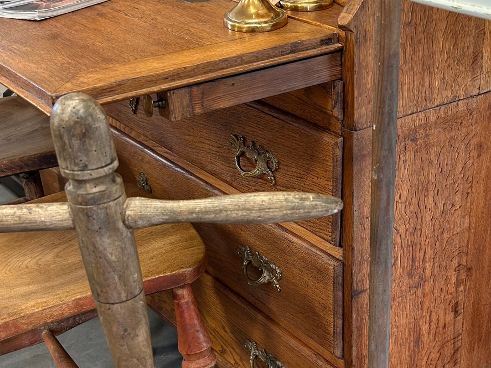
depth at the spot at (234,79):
124 centimeters
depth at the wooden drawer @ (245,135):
152 centimeters
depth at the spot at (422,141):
144 centimeters
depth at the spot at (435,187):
149 centimeters
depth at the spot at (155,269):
148 centimeters
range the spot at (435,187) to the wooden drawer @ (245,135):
28 centimeters
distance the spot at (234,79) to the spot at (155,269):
36 centimeters
